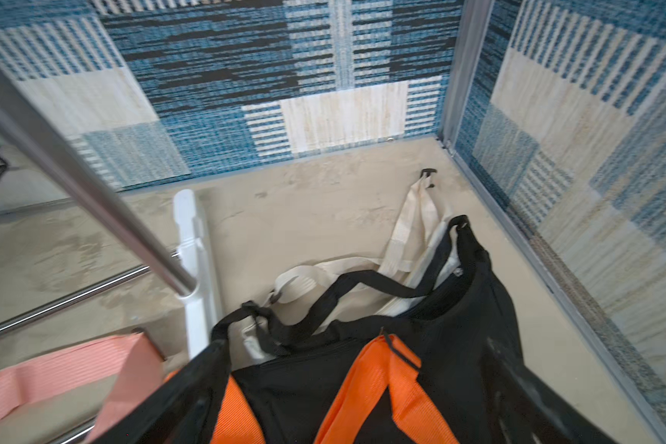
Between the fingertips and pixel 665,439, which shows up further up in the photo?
The fingertips are further up in the photo.
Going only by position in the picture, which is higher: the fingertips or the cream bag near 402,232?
The cream bag near 402,232 is higher in the picture.
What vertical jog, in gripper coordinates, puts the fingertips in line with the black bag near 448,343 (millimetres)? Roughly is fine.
Go 152 mm down.
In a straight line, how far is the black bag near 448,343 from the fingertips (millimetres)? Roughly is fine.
222 mm.
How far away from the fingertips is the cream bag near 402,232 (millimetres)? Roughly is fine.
Estimated at 326 mm.
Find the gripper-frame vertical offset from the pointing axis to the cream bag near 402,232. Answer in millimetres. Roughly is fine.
It's 122 mm down in the gripper's frame.
